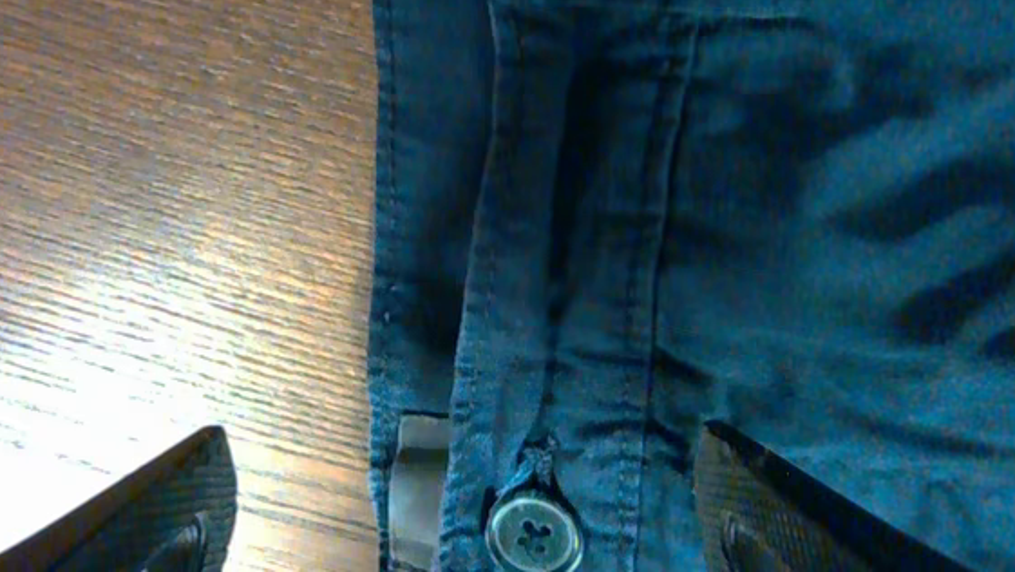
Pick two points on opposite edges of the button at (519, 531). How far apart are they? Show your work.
Actual span ~ 1.9 cm
Opposite edges: (487, 531), (578, 531)
Apparent span = 578 - 487 = 91 px
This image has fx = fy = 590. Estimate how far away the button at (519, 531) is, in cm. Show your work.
Depth = focal length * actual span / apparent span = 590 * 1.9 / 91 = 12.3 cm
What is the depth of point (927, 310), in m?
0.10
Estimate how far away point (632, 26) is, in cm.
9.5
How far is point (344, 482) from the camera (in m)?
0.13
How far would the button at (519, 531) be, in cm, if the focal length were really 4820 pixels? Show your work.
Depth = focal length * actual span / apparent span = 4820 * 1.9 / 91 = 100.6 cm
